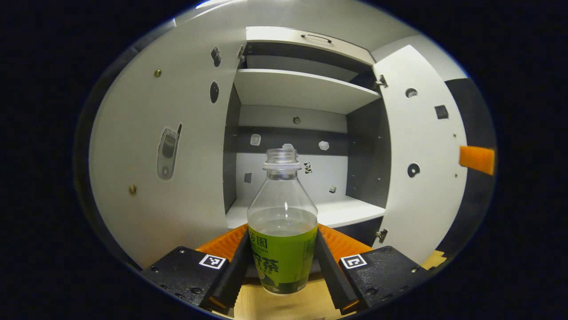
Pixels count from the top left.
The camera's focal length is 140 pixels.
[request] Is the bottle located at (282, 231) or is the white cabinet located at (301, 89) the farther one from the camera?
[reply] white cabinet
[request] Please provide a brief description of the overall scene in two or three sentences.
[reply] A gripper with black and orange fingers is positioned around a clear plastic bottle with a green label. Behind it stands a white cabinet with its doors open, revealing shelves and a grey interior. Several small stickers or patches are visible on the doors and the back panel.
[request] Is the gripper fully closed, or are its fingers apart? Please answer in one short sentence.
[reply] The gripper's fingers are apart, with an object between them.
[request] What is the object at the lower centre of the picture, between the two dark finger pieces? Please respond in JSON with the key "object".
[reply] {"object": "plastic bottle"}
